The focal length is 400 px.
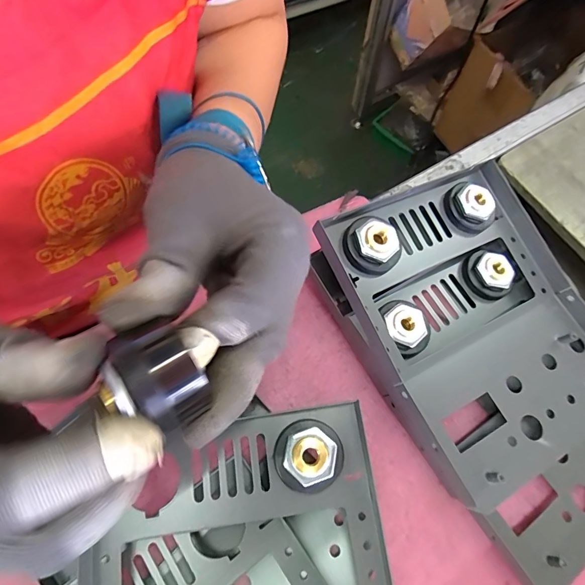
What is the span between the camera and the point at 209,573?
0.713ft

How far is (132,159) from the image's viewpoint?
224 millimetres

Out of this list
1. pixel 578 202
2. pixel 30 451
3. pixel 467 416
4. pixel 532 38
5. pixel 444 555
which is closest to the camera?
pixel 30 451

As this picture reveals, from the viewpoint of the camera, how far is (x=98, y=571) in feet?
0.669

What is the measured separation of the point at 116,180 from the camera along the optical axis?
22.3cm

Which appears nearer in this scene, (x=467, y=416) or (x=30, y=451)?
(x=30, y=451)

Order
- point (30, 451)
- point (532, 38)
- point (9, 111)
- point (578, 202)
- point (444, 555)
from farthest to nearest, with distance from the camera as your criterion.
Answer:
1. point (532, 38)
2. point (578, 202)
3. point (444, 555)
4. point (9, 111)
5. point (30, 451)

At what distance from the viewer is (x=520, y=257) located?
29.2 centimetres

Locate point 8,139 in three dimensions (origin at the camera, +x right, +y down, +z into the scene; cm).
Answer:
(-13.0, -7.0, 18.2)

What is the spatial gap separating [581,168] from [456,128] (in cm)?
82.6

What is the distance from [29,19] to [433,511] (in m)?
0.331

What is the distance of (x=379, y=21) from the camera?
103.9 centimetres

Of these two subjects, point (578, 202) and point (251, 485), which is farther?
point (578, 202)

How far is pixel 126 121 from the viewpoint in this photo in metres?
0.213

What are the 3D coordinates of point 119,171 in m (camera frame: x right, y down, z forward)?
(-0.097, -0.068, 0.222)

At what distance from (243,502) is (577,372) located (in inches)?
9.03

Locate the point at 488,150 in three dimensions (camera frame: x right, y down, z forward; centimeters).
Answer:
(18.4, -13.3, 37.2)

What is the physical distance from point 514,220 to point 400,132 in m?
1.068

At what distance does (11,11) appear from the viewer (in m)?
0.161

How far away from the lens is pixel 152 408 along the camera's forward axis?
0.123 m

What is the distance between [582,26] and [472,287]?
1056 mm

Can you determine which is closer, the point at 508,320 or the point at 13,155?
the point at 13,155

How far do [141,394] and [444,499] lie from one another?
0.709 ft
